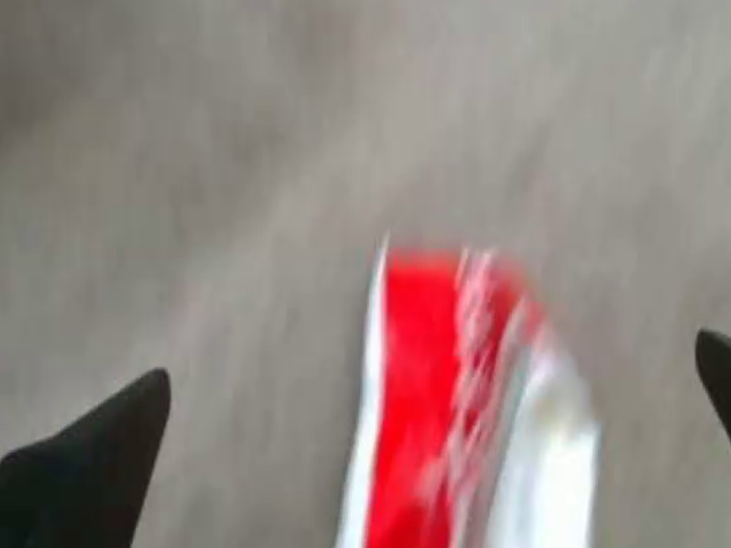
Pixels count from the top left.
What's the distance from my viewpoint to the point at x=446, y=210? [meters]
0.31 m

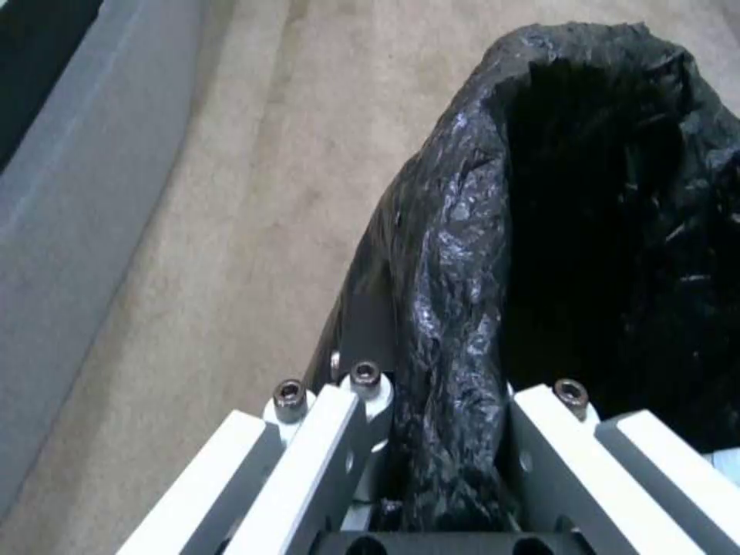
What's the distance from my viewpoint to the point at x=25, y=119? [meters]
0.38 m

